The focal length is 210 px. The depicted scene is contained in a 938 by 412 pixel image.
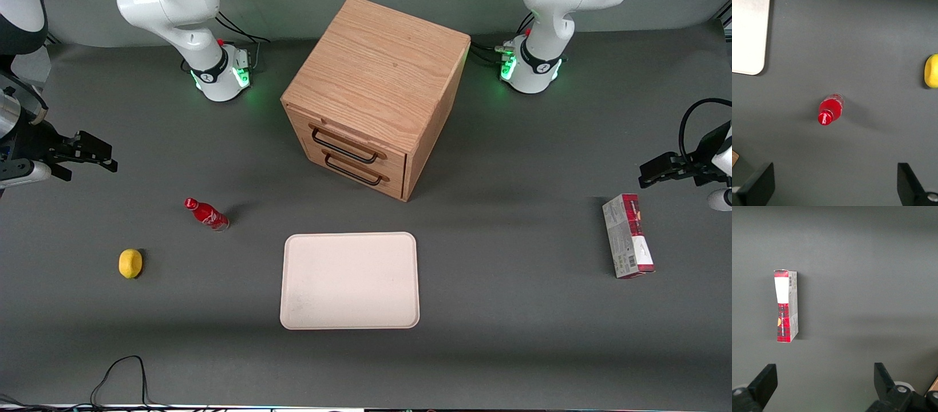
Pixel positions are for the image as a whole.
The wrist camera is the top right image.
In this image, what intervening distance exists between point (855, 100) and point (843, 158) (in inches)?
6.98

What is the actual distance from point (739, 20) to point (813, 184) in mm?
515

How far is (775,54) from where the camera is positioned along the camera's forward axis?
0.586m

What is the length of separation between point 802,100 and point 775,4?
0.888 ft

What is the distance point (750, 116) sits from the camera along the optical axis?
627 millimetres

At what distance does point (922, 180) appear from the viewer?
601mm

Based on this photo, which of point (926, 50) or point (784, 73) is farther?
point (784, 73)

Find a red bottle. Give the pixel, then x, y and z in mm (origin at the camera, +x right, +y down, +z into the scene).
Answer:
(829, 110), at (-10, 15, 418)

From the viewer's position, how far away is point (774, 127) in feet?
2.048

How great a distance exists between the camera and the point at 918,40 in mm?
536

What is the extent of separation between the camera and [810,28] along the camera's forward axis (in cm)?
56.2

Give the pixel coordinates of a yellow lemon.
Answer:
(935, 70)

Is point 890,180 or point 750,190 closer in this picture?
point 750,190

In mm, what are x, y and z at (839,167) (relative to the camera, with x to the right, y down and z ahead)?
(14, 189, 623)

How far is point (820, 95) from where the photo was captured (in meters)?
0.592

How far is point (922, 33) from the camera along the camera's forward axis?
531 mm

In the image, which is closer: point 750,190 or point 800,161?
point 750,190

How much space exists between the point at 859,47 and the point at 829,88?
0.454 feet

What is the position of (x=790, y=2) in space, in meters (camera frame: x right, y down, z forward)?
(-0.120, -0.269, 0.556)
